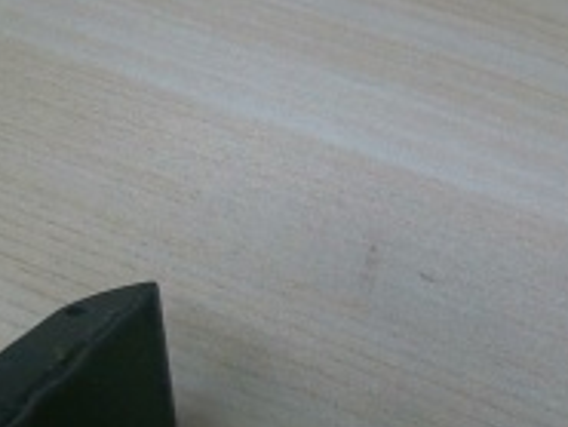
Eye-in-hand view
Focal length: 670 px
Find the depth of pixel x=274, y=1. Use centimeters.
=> 14.5 centimeters
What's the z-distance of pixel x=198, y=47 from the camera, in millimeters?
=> 142 millimeters
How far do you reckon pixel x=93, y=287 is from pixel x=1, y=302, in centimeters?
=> 1.4 centimeters
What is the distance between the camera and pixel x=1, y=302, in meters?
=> 0.119 meters
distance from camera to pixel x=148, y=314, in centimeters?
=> 8.3 centimeters
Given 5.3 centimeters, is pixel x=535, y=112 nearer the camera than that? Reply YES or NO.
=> NO
